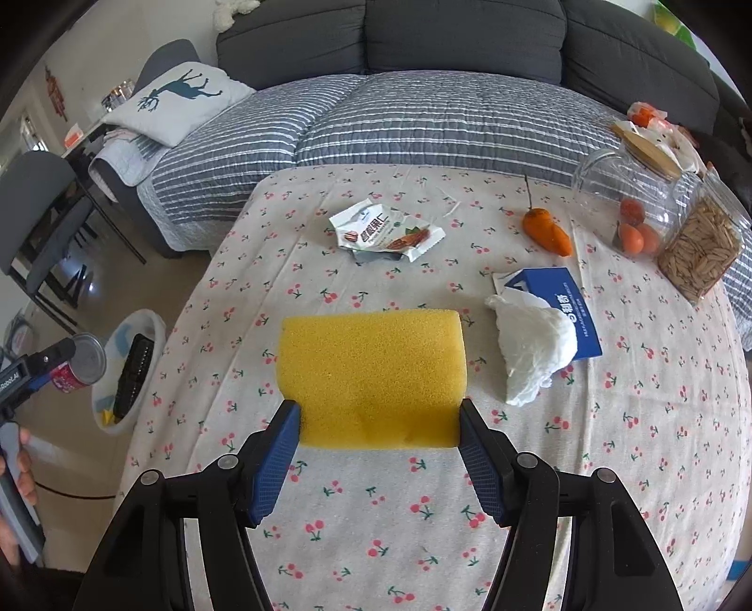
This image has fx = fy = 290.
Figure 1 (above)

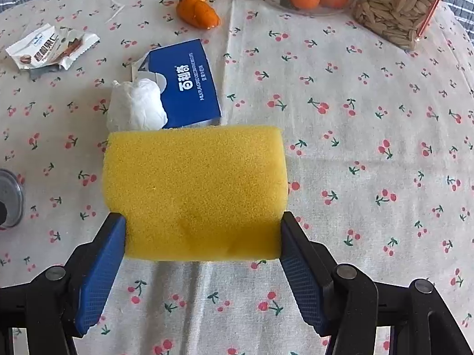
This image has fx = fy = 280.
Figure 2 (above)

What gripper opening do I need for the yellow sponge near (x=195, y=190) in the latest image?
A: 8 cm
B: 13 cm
A
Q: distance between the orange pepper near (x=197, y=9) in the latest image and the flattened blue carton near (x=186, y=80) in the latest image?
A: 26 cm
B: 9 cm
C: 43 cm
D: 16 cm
B
